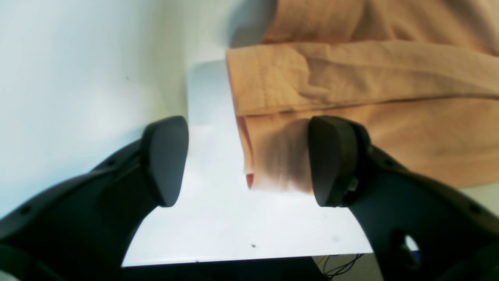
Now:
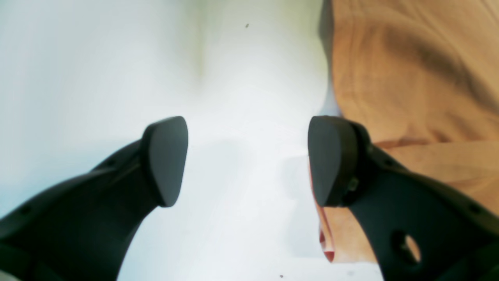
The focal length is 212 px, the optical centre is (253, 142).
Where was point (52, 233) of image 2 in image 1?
on the gripper
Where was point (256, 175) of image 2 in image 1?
[219, 117]
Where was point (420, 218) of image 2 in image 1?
on the gripper
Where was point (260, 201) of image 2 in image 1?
[224, 152]
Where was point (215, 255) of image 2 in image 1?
[167, 223]
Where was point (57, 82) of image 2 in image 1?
out of view
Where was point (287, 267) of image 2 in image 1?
[259, 235]
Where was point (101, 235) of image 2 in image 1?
on the gripper
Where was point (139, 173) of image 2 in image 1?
on the gripper
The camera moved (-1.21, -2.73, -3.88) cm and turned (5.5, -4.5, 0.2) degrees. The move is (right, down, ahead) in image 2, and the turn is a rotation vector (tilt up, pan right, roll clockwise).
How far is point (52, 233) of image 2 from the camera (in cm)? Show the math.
Match in image 1: it moves with the camera, so can't triangulate
Depth by eye ≈ 4.9 cm
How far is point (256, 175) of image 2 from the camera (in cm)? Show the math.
Match in image 1: (219, 117)
Lens distortion: small
With the camera's turn undone = (219, 117) rotated by (-5.5, 4.5, -0.2) degrees = (236, 138)
Parallax in y = 138 − 175 = -37 px
Pixels from centre = 138 − 142 = -4 px
Depth = (focal length × move down − pixels from centre × move ahead) / parallax = (212 × (-2.73) − (-4) × (-3.88)) / (-37) = (-578.76 − 15.52) / (-37) = -594.28 / (-37) = 16.1 cm
